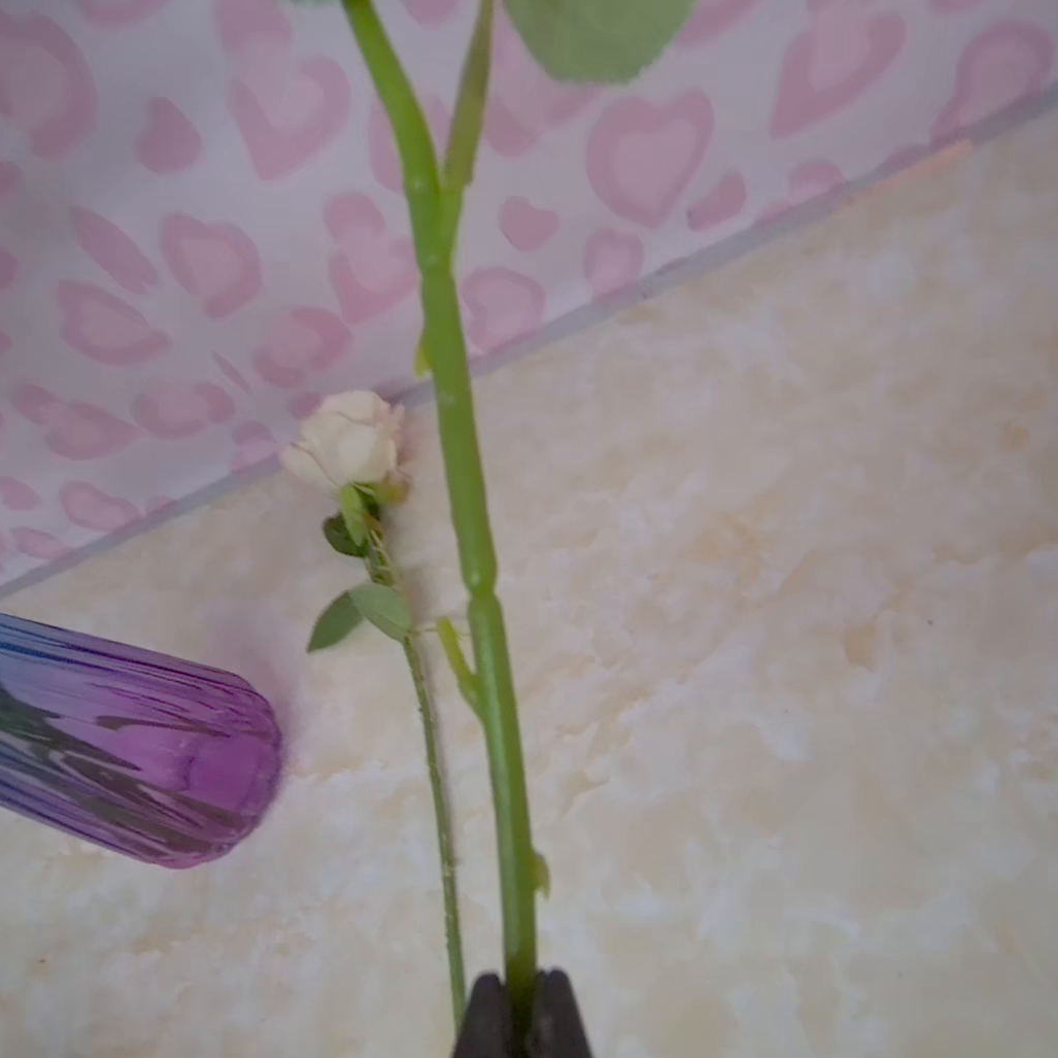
(1) If I put my fingers on the left side of the vase, from the camera's view, are they between the vase and the cream-budded rose at x=345, y=450?
Solution: no
(2) To pan the camera from the vase toward the cream-budded rose at x=345, y=450, which way should it not turn, left or right?
Solution: left
(3) If you crop this photo a little at a time from the bottom edge, which of the cream-budded rose at x=345, y=450 or the vase gets cut off first?
Solution: the vase
